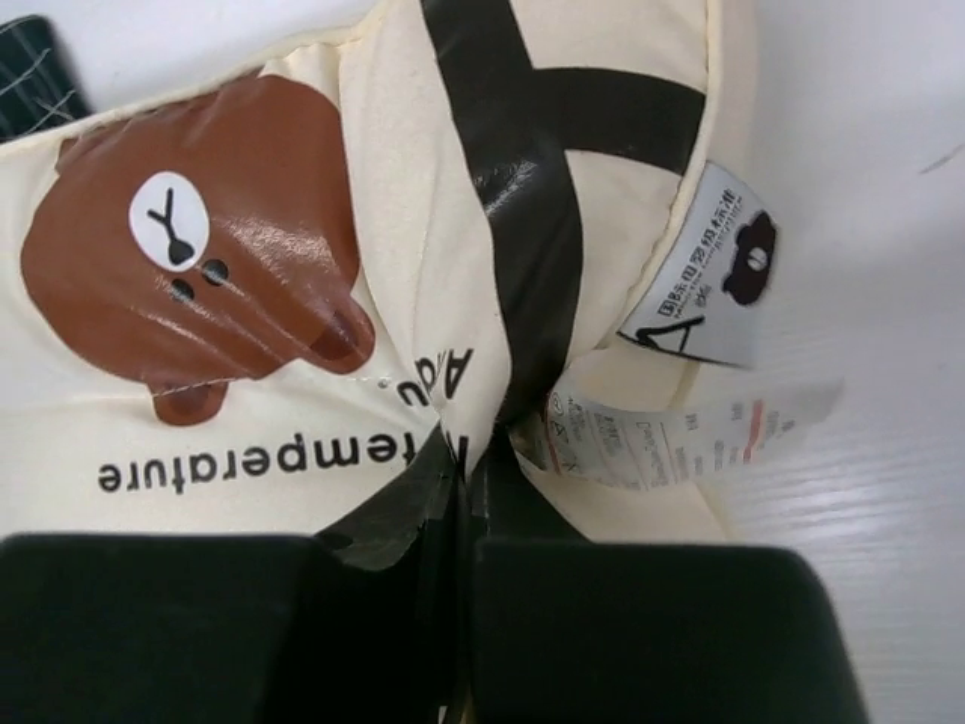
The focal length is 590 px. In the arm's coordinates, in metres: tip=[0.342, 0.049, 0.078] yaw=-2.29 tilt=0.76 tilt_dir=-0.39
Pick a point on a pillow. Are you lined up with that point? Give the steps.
Pillow: at (392, 196)
Spot straight below the gripper: (532, 384)
Error right in the picture ≈ -0.017 m
Error up in the picture ≈ 0.058 m
Picture right, in the arm's axes = (cos(yaw), sin(yaw)) = (cos(-2.29), sin(-2.29)) = (-0.659, -0.752)
Picture up, in the arm's axes = (-sin(yaw), cos(yaw)) = (0.752, -0.659)
Move = error right * picture right + error up * picture up = -0.017 * (-0.659, -0.752) + 0.058 * (0.752, -0.659) = (0.055, -0.025) m
Target = tip + move = (0.342, 0.049) + (0.055, -0.025) = (0.397, 0.024) m
Length of the move = sqrt(0.055^2 + (-0.025)^2) = 0.060 m
Lined up (within 0.02 m)? 0.060 >= 0.02, so no
